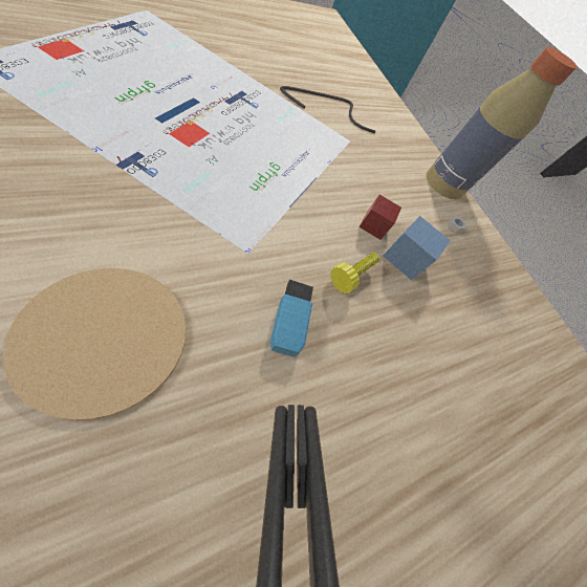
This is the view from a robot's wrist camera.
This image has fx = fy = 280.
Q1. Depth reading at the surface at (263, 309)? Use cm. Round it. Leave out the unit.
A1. 21

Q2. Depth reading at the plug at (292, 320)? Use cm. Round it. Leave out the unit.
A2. 20

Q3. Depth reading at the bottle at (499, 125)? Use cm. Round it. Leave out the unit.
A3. 26

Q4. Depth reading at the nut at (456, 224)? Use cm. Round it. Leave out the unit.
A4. 30

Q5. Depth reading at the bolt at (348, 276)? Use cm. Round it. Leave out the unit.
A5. 22

